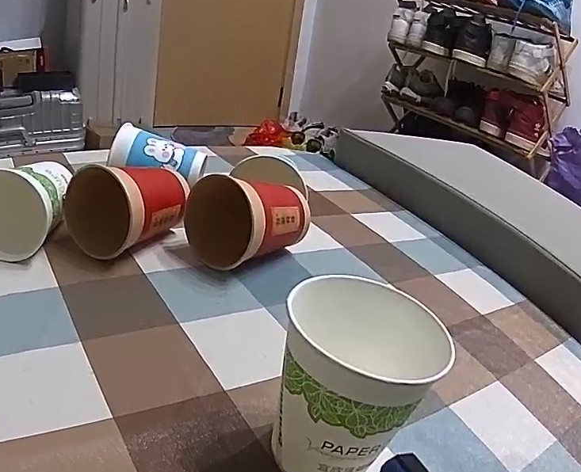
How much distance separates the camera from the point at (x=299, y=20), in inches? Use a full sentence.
The point at (x=299, y=20) has a depth from the camera of 92.3 inches.
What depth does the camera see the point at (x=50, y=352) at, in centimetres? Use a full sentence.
Measured from the camera, the point at (x=50, y=352) is 23.9 centimetres away.
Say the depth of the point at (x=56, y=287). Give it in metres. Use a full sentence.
The point at (x=56, y=287) lies at roughly 0.295 metres from the camera.
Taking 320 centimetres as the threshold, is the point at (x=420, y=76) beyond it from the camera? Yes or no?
no
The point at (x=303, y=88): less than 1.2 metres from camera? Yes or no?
no
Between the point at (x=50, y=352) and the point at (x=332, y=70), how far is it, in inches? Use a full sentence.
A straight line from the point at (x=332, y=70) to the point at (x=50, y=352) would be 91.1 inches long.
